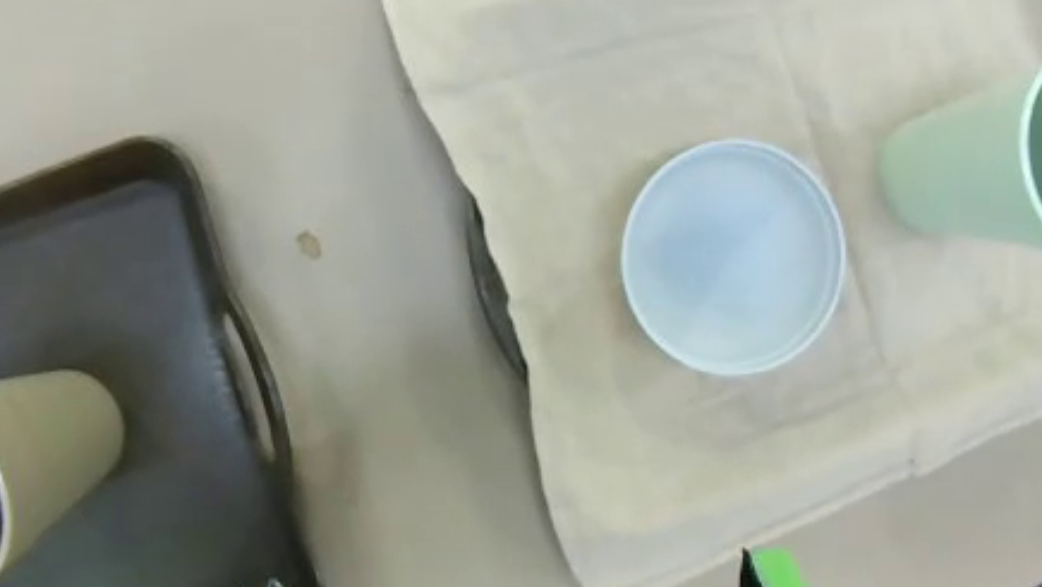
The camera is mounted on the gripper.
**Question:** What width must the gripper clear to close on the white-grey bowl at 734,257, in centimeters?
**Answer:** 11.8 centimeters

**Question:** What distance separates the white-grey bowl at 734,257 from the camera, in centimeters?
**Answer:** 44.0 centimeters

